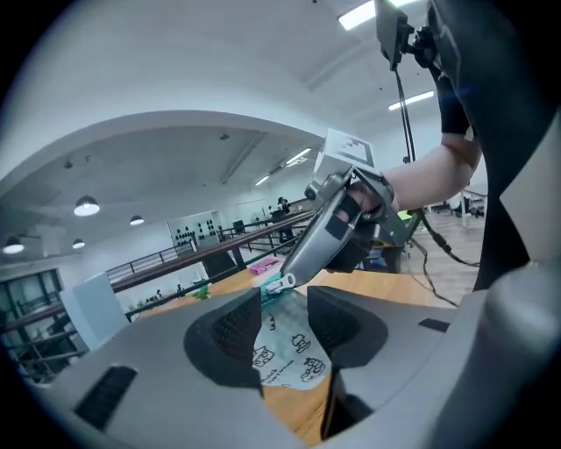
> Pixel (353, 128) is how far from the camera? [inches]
Roughly 132.0 in from the viewpoint.
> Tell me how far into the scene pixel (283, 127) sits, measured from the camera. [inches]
57.4 in.
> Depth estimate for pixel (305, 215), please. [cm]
Roughly 154.1 cm.
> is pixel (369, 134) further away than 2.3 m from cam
yes
